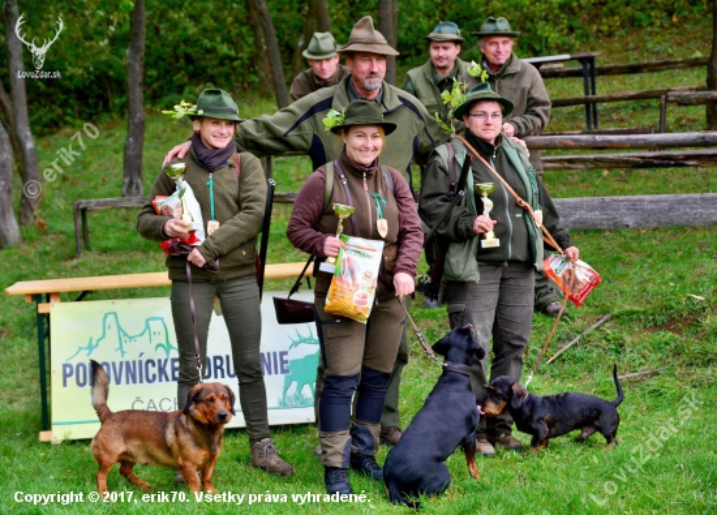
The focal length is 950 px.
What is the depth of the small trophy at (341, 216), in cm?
480.5
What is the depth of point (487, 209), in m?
5.207
